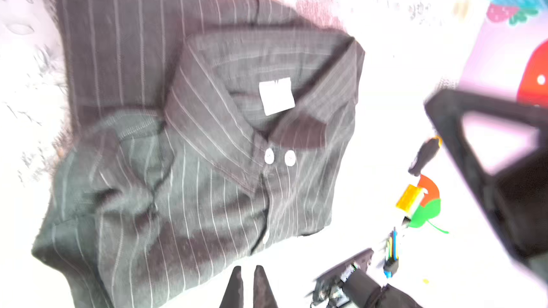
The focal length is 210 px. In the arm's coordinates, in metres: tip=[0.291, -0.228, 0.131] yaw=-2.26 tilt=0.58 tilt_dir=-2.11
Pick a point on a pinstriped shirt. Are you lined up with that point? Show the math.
Pinstriped shirt: at (172, 196)
Going straight down, the gripper lands at: (183, 180)
Offset right in the image ≈ -0.010 m
Offset up in the image ≈ -0.012 m
Image right, in the arm's axes = (cos(yaw), sin(yaw)) = (cos(-2.26), sin(-2.26)) = (-0.636, -0.772)
Image up, in the arm's axes = (-sin(yaw), cos(yaw)) = (0.772, -0.636)
Move = offset right × image right + offset up × image up = -0.010 × (-0.636, -0.772) + (-0.012) × (0.772, -0.636) = (-0.003, 0.015) m
New position = tip + move = (0.291, -0.228) + (-0.003, 0.015) = (0.288, -0.213) m
Length of the move = √((-0.003)² + 0.015²) = 0.015 m
Lined up (within 0.02 m)? 0.015 < 0.02, so yes
